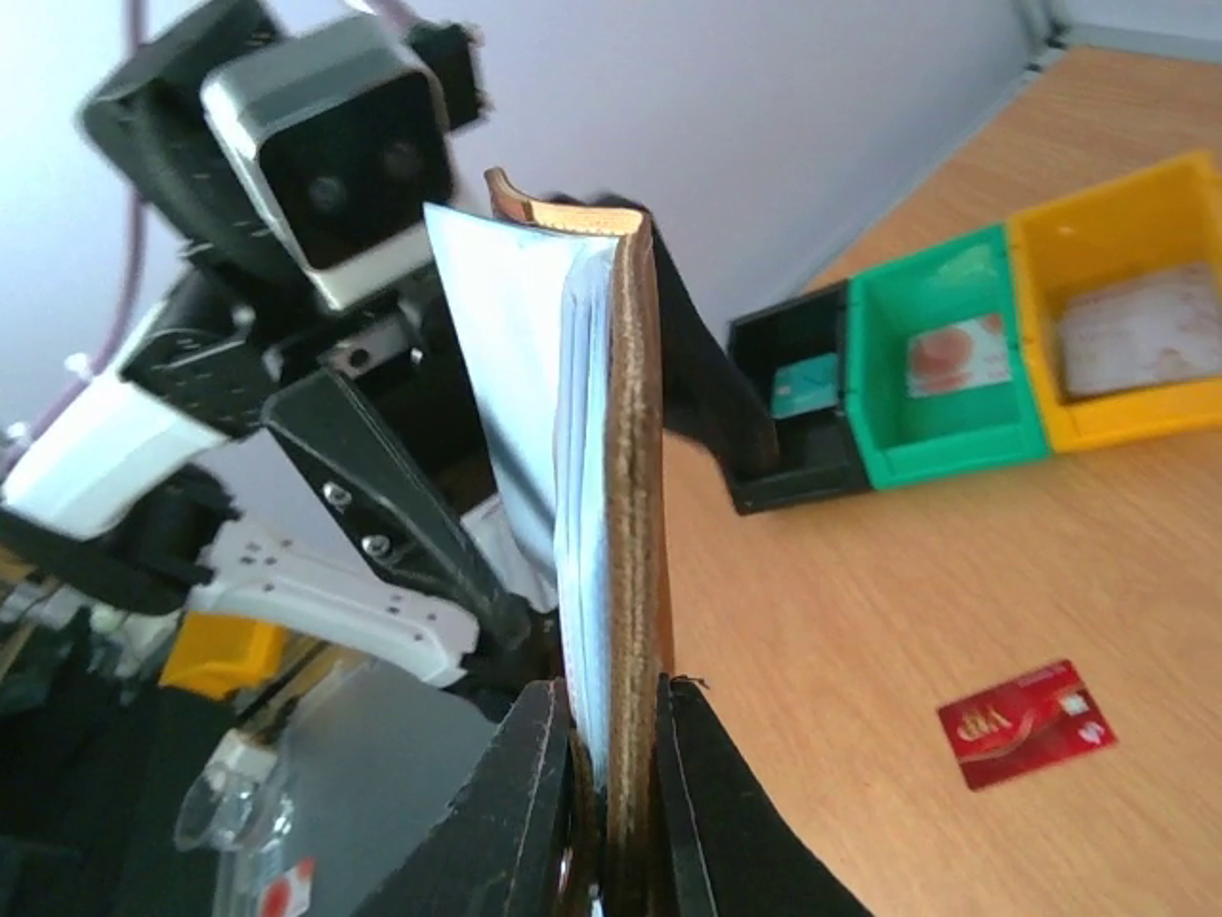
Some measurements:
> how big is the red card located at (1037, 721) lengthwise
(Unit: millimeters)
That's around 83 mm.
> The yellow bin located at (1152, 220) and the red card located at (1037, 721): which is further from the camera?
The yellow bin is farther.
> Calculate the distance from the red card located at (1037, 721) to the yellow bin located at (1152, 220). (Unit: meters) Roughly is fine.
Around 0.35 m, point to point.
